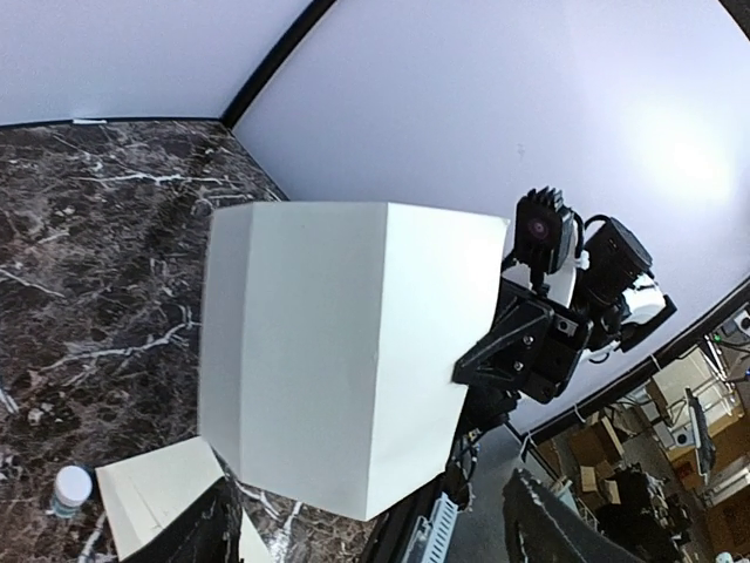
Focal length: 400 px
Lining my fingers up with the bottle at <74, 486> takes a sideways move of 0.18 m left.
